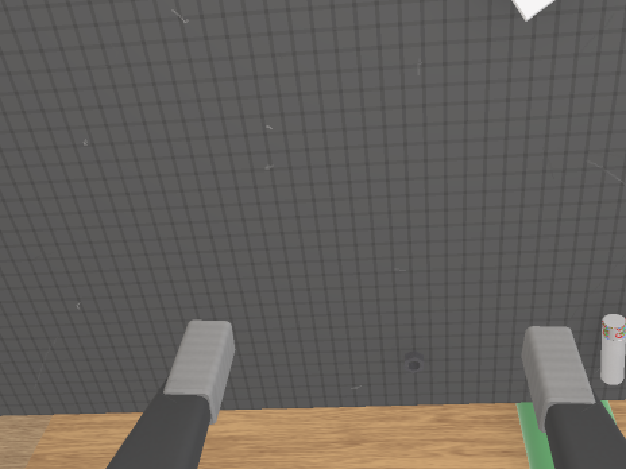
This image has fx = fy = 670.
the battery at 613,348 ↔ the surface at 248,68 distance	279 millimeters
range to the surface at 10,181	401 millimeters
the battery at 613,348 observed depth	413 millimeters
